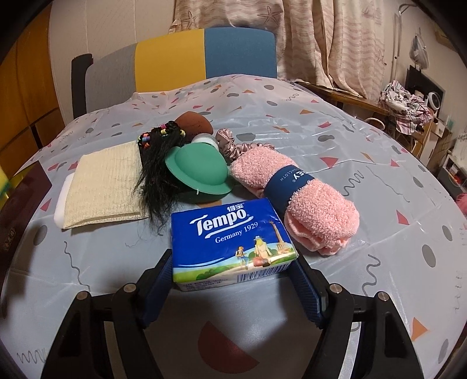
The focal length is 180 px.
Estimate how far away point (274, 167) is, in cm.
14.4
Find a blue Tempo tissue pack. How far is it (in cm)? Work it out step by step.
Location: (230, 233)
Opposite edges: (224, 204), (238, 282)
Span in pixels = sqrt((238 - 224)^2 + (282 - 204)^2) = 79 px
Actual span: about 5.1 cm
Depth = focal length * actual span / span in pixels = 180 * 5.1 / 79 = 11.6 cm
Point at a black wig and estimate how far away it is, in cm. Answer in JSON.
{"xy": [157, 174], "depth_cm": 14.3}
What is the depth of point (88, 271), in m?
0.103
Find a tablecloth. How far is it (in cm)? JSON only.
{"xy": [321, 116], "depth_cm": 33.4}
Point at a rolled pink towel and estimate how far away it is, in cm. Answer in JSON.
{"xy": [306, 201], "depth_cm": 11.7}
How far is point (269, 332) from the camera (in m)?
0.083
